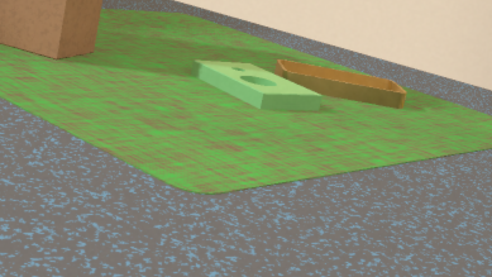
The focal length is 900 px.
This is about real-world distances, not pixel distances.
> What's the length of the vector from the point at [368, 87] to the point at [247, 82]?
approx. 9 cm
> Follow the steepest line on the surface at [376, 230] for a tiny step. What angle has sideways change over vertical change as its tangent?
approx. 90 degrees
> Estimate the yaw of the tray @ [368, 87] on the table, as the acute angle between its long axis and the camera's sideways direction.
approx. 5 degrees
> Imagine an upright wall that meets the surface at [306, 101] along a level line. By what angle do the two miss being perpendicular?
approx. 88 degrees
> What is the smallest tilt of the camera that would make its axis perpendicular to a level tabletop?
approx. 75 degrees
